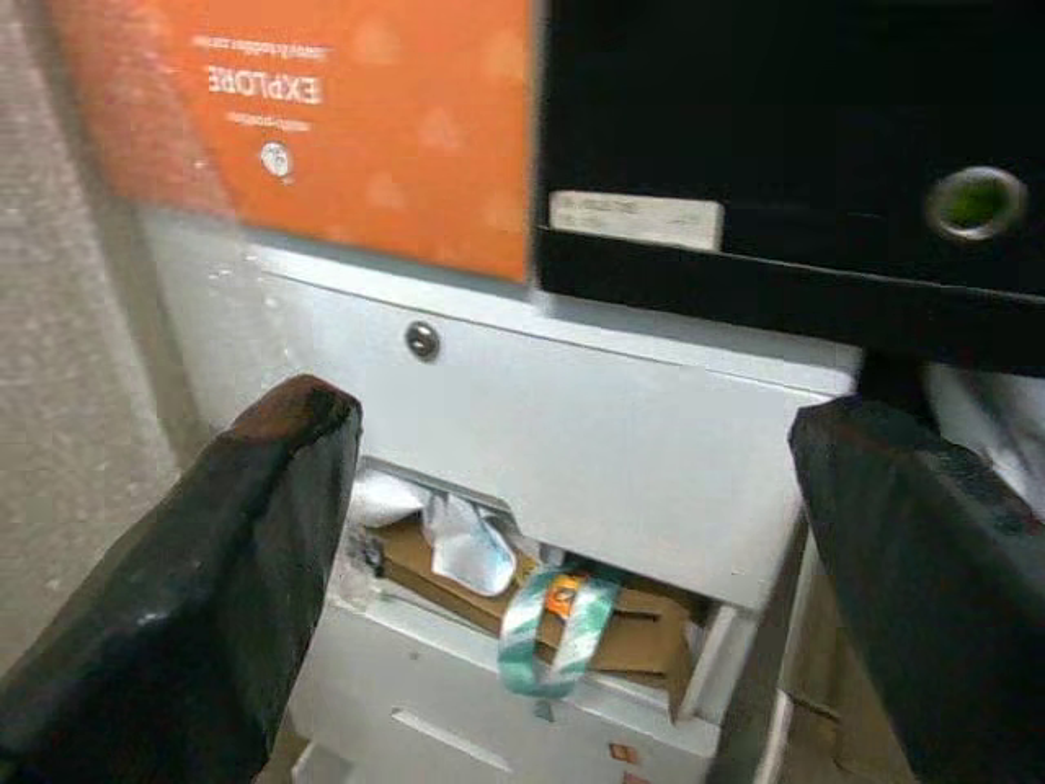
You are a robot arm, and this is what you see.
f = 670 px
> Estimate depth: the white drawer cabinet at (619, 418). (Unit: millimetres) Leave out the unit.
338
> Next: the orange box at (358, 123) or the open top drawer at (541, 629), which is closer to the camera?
orange box
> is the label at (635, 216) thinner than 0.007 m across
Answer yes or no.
No.
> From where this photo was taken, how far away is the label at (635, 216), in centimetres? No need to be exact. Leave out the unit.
27
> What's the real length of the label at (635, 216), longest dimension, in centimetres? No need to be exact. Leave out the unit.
7
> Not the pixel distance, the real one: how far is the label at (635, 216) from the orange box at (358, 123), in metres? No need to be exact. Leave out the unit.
0.13
